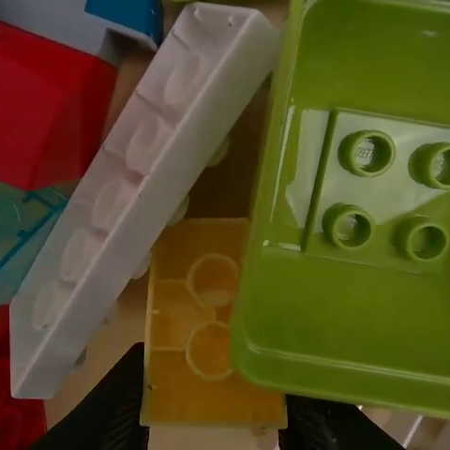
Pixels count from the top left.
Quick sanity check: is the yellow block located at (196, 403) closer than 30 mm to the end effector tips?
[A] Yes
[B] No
A
